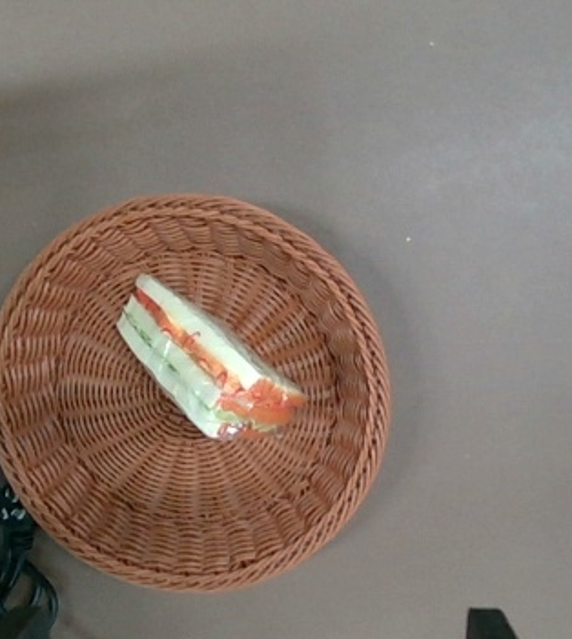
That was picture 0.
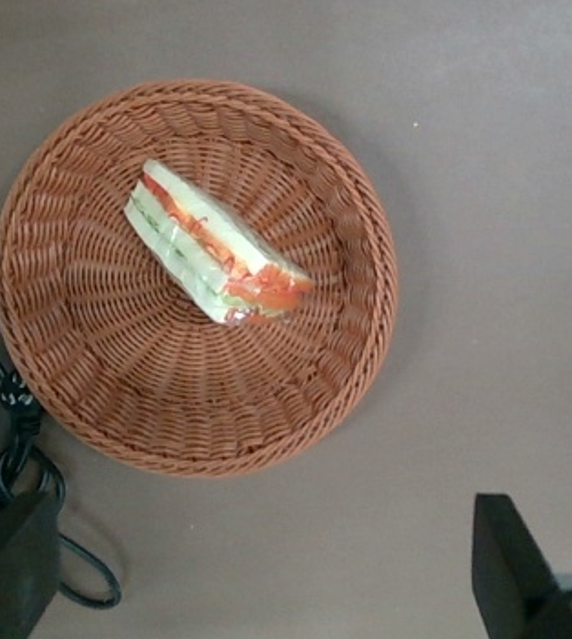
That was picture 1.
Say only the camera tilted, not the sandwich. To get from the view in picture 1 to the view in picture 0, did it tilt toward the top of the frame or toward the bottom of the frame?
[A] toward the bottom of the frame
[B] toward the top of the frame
B
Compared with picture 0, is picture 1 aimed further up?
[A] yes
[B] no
B
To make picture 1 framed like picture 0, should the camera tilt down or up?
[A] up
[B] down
A
